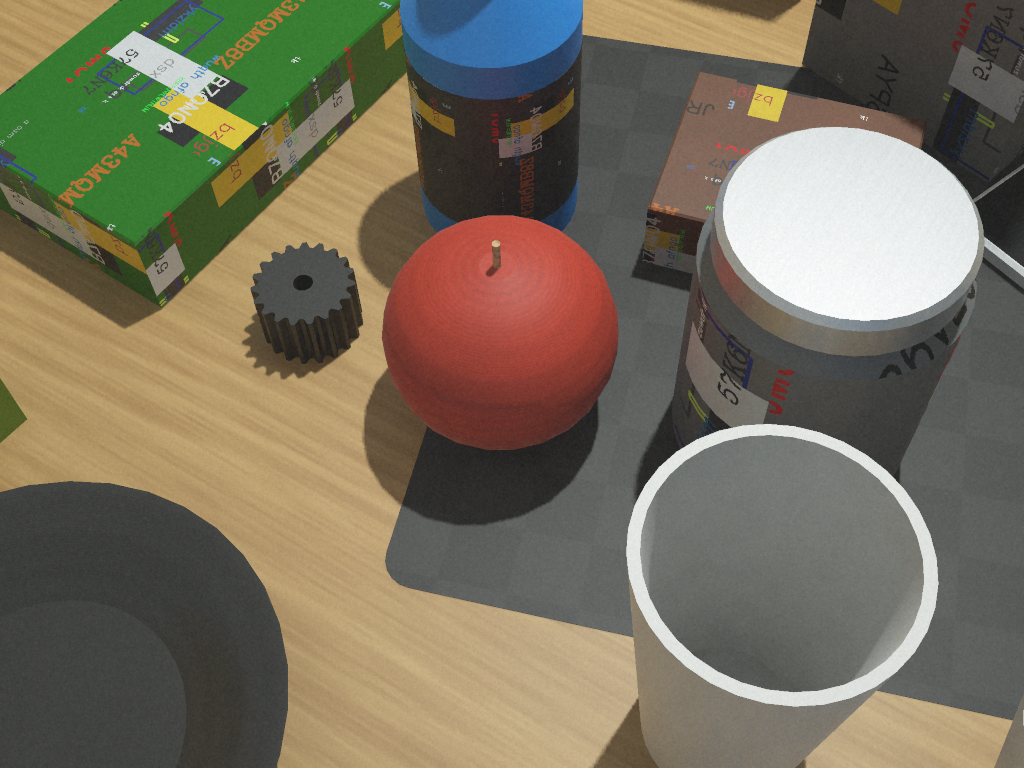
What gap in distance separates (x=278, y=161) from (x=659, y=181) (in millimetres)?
143

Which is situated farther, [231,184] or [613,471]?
[231,184]

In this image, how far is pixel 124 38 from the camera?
1.583 feet

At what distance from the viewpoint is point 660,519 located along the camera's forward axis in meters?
0.30

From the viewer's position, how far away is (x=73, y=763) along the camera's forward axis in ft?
1.19

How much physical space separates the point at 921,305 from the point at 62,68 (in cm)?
32.9

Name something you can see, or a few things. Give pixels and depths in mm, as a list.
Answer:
- cup (770, 594): 347 mm
- gear (307, 302): 428 mm

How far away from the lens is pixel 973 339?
442 millimetres

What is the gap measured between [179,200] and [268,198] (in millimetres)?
49

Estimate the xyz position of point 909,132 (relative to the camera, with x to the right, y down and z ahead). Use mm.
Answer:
(143, -91, 455)

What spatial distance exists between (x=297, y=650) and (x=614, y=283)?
173 mm

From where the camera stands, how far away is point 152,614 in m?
0.39

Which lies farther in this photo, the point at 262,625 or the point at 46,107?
the point at 46,107

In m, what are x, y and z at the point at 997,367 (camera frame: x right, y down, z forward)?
(0.168, -0.006, 0.435)

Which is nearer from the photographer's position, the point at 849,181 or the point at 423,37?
the point at 849,181

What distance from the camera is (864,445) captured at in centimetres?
36.1

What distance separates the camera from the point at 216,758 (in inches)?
14.03

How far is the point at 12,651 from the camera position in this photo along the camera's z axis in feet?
1.25
